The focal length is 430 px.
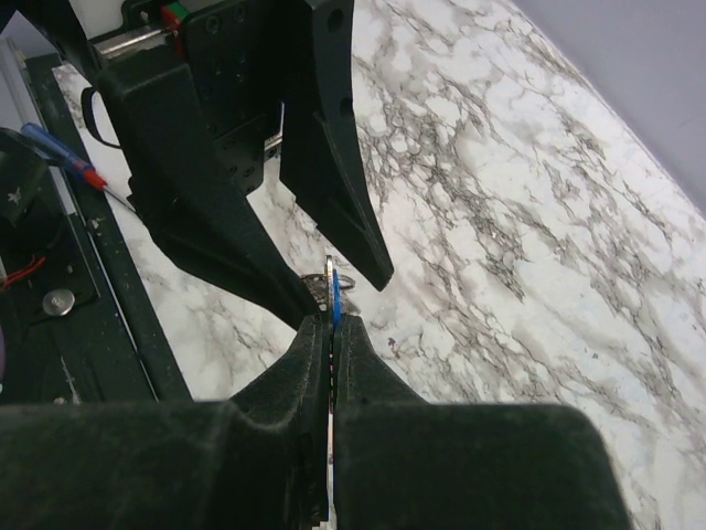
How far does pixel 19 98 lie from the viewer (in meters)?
0.529

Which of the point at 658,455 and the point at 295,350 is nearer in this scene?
the point at 295,350

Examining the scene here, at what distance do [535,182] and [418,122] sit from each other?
181 mm

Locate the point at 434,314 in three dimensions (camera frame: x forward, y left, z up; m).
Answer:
(0.497, -0.089, -0.053)

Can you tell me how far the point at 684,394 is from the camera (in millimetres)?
502

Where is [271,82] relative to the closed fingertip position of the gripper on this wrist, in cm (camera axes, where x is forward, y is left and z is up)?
(1.8, 2.7, 9.2)

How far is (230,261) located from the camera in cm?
17.5

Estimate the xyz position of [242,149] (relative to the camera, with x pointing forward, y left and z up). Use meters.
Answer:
(0.184, 0.049, 0.051)

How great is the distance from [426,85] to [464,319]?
352 mm

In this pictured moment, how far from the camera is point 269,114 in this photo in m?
0.182

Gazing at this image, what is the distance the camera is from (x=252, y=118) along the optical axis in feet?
0.569

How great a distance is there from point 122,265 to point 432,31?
565mm

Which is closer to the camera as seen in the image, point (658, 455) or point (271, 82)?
point (271, 82)

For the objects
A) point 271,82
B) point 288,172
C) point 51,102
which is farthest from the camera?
point 51,102

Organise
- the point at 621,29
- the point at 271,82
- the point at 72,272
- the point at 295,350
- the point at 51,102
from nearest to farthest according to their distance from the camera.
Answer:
the point at 295,350 → the point at 271,82 → the point at 72,272 → the point at 51,102 → the point at 621,29

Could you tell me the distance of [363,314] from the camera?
0.485 m

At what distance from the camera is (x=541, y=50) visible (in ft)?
2.280

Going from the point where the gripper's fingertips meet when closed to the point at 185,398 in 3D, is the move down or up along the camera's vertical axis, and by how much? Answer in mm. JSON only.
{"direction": "down", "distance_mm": 110}

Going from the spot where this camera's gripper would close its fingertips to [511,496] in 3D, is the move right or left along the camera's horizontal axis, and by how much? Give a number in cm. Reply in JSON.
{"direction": "right", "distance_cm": 1.6}

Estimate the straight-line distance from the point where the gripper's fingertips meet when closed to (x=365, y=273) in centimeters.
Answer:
6.1

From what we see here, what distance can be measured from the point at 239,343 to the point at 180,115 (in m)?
0.361

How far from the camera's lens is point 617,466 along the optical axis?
459 millimetres

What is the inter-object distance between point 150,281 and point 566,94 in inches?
25.56

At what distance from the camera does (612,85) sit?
26.07 inches

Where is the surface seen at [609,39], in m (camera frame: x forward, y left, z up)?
(0.638, -0.378, 0.342)

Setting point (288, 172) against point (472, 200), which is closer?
point (288, 172)

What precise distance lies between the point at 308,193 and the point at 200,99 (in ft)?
0.223
